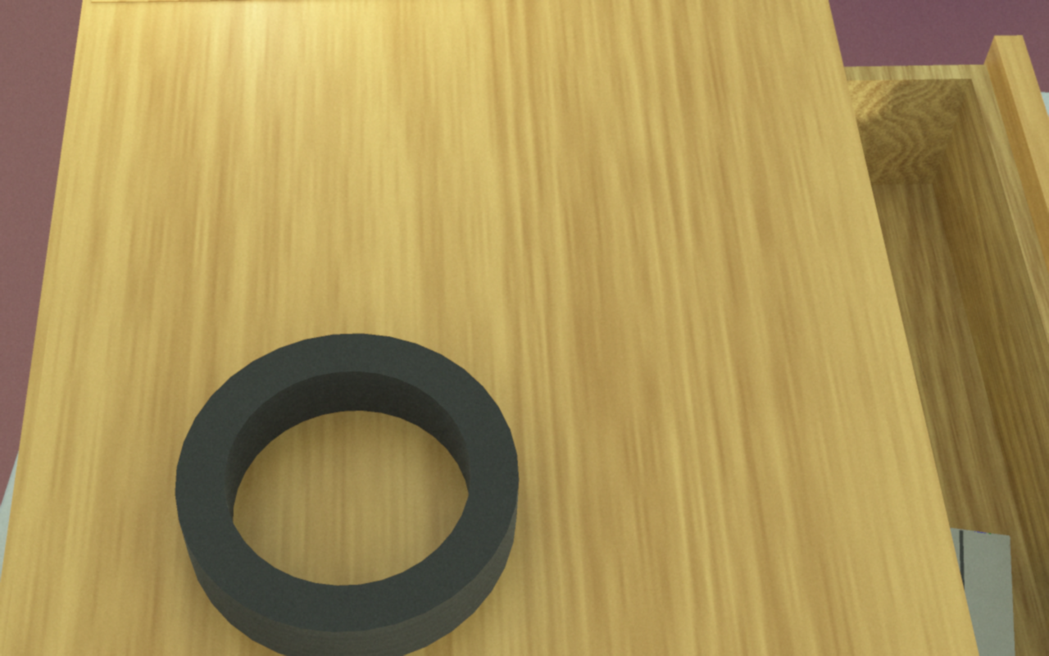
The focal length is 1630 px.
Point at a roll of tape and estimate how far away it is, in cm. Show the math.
Position in the image: (313, 393)
Edge pixels: (174, 494), (517, 494)
Apparent size = 517 − 174 = 343 px
Actual size ≈ 10.5 cm
Depth = focal length × actual size / apparent size = 1630 × 10.5 / 343 = 49.9 cm
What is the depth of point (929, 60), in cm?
216.0
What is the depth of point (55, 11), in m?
2.155
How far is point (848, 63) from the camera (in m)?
2.151
